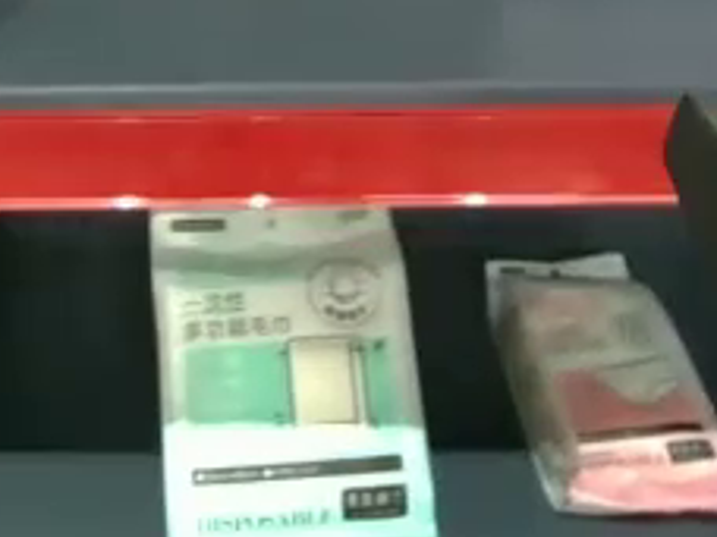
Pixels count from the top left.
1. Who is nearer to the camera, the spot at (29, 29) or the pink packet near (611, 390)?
Going with the spot at (29, 29).
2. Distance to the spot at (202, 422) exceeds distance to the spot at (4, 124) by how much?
325 millimetres behind.
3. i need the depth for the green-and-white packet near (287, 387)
727 millimetres.
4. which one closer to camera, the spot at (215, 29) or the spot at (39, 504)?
The spot at (215, 29) is nearer the lens.
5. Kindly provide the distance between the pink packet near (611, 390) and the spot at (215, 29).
About 470 millimetres.
